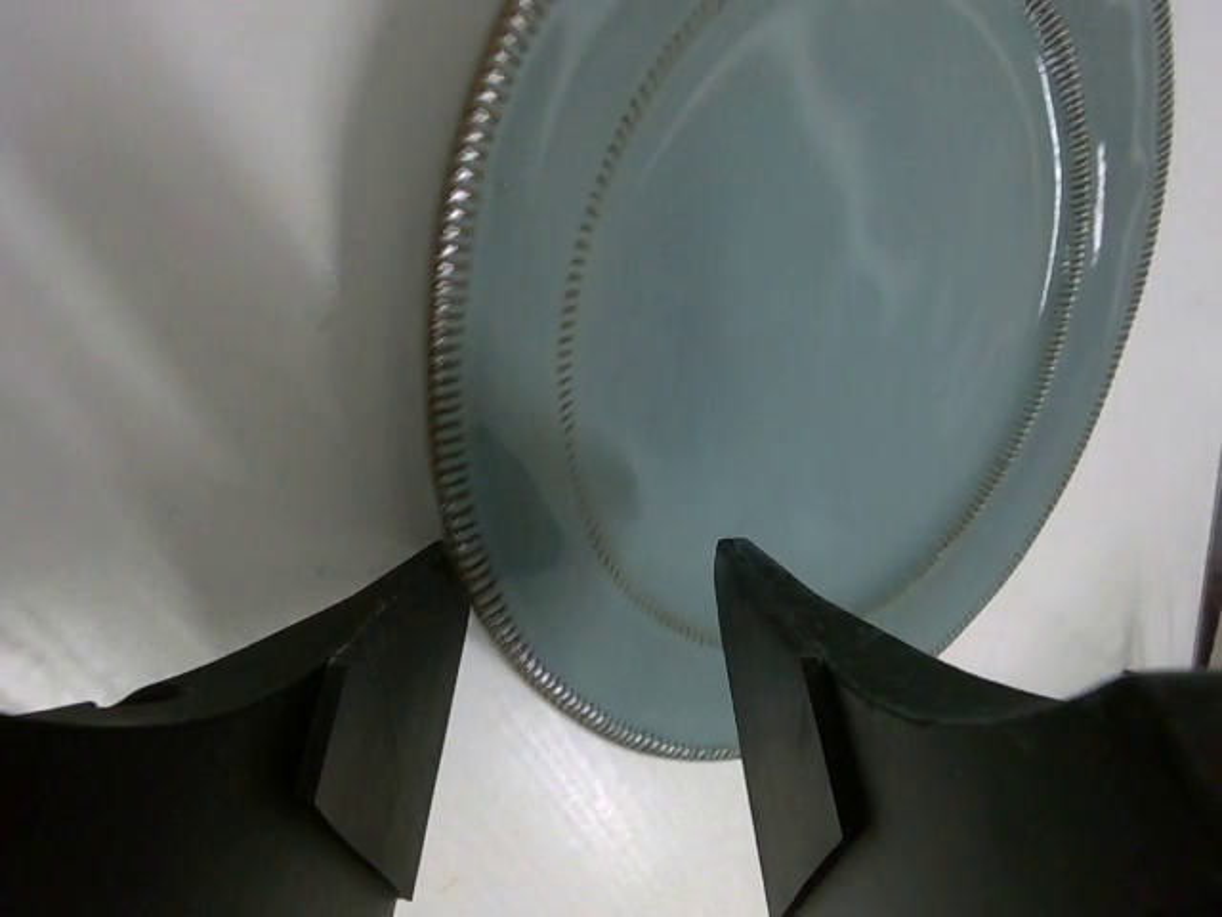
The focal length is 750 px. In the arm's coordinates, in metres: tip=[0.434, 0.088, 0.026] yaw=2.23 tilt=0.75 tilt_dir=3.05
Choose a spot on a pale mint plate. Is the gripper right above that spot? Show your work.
Pale mint plate: pixel (791, 266)
Where the gripper would land: (575, 541)
Gap right in the picture ≈ 0.054 m
Gap up in the picture ≈ 0.052 m
Picture right, in the arm's axes = (cos(yaw), sin(yaw)) = (cos(2.23), sin(2.23)) = (-0.612, 0.790)
Picture up, in the arm's axes = (-sin(yaw), cos(yaw)) = (-0.790, -0.612)
Move = gap right * picture right + gap up * picture up = 0.054 * (-0.612, 0.790) + 0.052 * (-0.790, -0.612) = (-0.074, 0.011) m
Target = tip + move = (0.434, 0.088) + (-0.074, 0.011) = (0.360, 0.099) m
Length of the move = sqrt((-0.074)^2 + 0.011^2) = 0.075 m
Lined up (within 0.02 m)? 0.075 >= 0.02, so no
